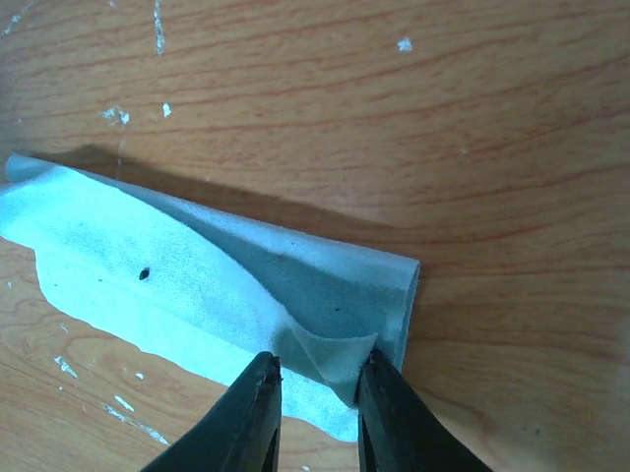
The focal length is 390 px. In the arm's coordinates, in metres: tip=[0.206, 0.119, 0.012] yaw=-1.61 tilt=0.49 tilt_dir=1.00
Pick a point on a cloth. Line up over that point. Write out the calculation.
Cloth: at (202, 285)
Where the gripper would land: (320, 365)
Error right in the image ≈ -0.033 m
Error up in the image ≈ 0.018 m
Image right, in the arm's axes = (cos(yaw), sin(yaw)) = (cos(-1.61), sin(-1.61)) = (-0.039, -0.999)
Image up, in the arm's axes = (-sin(yaw), cos(yaw)) = (0.999, -0.039)
Move = error right · image right + error up · image up = -0.033 · (-0.039, -0.999) + 0.018 · (0.999, -0.039) = (0.019, 0.032) m
Goal = tip + move = (0.206, 0.119) + (0.019, 0.032) = (0.225, 0.151) m
Length of the move = √(0.019² + 0.032²) = 0.037 m
Lined up already (within 0.02 m)? 0.037 ≥ 0.02, so no
